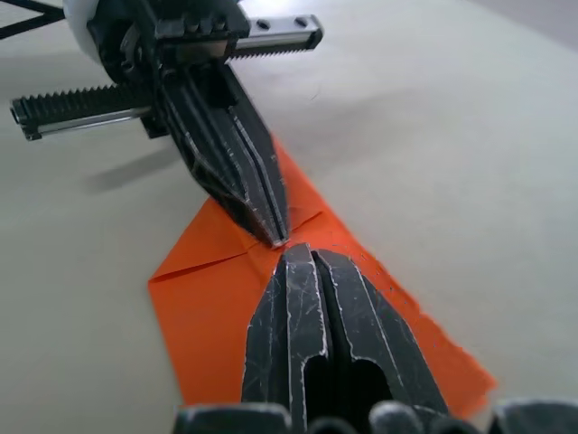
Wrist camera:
Which is the more distant of pixel [214, 168] and pixel [424, 212]?

pixel [424, 212]

Identify whichever of pixel [383, 331] and pixel [276, 27] lies farther from the camera.

pixel [276, 27]

Determine the distance from pixel [28, 133] to pixel [214, 168]. Answer in millimeters. No need to be exact.

approx. 73 millimeters

Estimate the camera's range to pixel [165, 353]. Answer in millimeters. No need to be exact.

approx. 115 millimeters

Let me know the depth of pixel [198, 68]. Answer in millimeters. No need to be exact.

approx. 134 millimeters

What's the z-distance of pixel [28, 133] from the camera, in millimeters? No need to be exact.

approx. 130 millimeters

